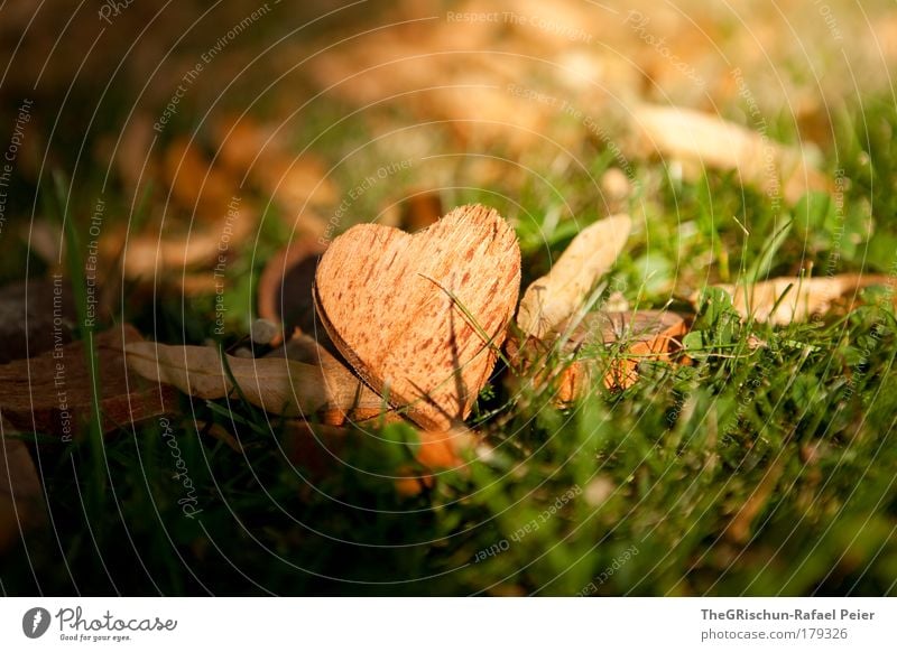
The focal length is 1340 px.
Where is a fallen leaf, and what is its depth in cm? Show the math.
Position in the image: (251, 380)
Edges: (128, 357), (381, 402)
Apparent size = √((381 − 128)² + (402 − 357)²) = 257 px
True size ≈ 5.0 cm
Distance = focal length × true size / apparent size = 1340 × 5.0 / 257 = 26.1 cm
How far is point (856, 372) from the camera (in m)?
0.264
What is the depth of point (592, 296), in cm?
27.3
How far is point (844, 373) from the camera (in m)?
0.266
